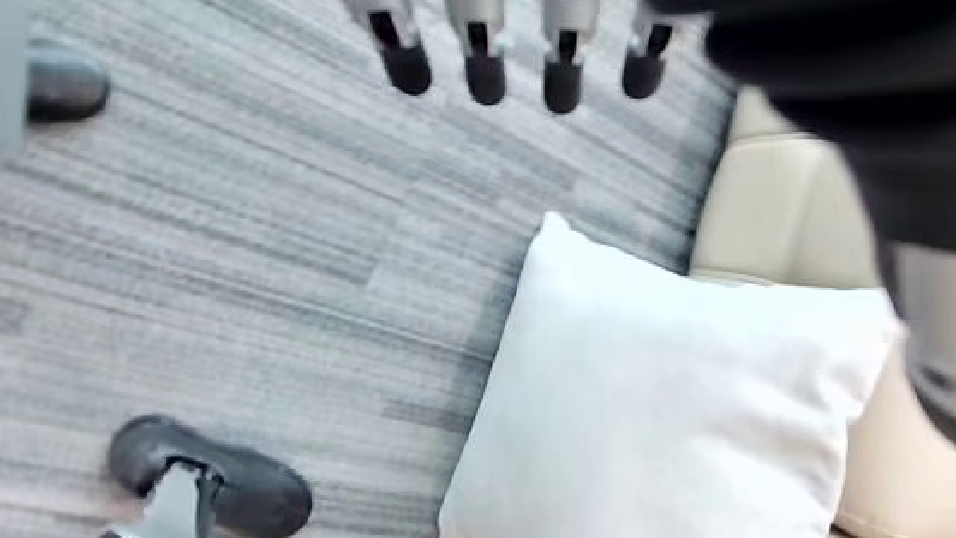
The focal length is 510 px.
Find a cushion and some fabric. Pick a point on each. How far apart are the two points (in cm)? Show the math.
Cushion: pixel (657, 442), depth ~ 40.7 cm
Fabric: pixel (782, 221), depth ~ 59.1 cm
Gap in the image plane ~ 24.4 cm
Depth gap = 59.1 - 40.7 = 18.4 cm
Straight-line distance = sqrt(gap in the image plane**2 + depth gap**2) = sqrt(24.4**2 + 18.4**2) = 30.6 cm
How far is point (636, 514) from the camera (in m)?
0.393
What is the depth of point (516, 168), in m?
0.628
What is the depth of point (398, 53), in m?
0.148
